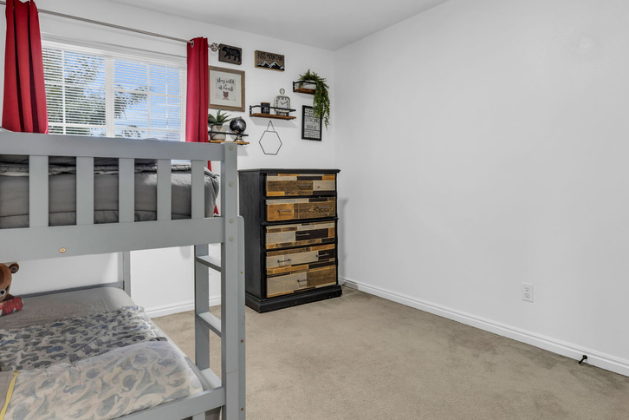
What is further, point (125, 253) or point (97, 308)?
point (125, 253)

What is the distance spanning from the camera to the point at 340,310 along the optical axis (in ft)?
11.0

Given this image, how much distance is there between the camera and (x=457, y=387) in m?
2.11

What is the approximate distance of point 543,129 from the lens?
2.53 meters

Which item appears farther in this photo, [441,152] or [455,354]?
[441,152]

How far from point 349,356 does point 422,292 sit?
1.15 m

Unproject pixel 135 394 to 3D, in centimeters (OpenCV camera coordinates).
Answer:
(-55, 56, 122)

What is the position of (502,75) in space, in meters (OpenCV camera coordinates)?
(1.30, -0.93, 2.72)

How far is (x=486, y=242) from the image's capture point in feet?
9.50

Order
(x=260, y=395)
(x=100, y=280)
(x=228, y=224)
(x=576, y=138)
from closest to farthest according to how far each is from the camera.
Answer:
(x=228, y=224) < (x=260, y=395) < (x=576, y=138) < (x=100, y=280)

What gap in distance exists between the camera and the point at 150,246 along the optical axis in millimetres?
1182

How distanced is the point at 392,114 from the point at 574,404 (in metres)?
2.46

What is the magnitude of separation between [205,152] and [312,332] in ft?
6.29

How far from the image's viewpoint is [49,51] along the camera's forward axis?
275 cm

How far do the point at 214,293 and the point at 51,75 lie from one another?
2.14 m

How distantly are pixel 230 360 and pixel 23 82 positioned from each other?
7.84 feet

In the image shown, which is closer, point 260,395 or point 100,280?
point 260,395

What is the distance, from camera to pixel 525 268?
8.79 ft

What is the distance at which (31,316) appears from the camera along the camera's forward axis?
6.78ft

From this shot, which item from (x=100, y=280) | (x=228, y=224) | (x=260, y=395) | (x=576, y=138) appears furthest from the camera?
(x=100, y=280)

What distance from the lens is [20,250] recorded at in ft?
3.26

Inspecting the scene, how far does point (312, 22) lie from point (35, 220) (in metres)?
3.03

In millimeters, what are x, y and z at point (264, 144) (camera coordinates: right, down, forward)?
(-490, -641, 3765)
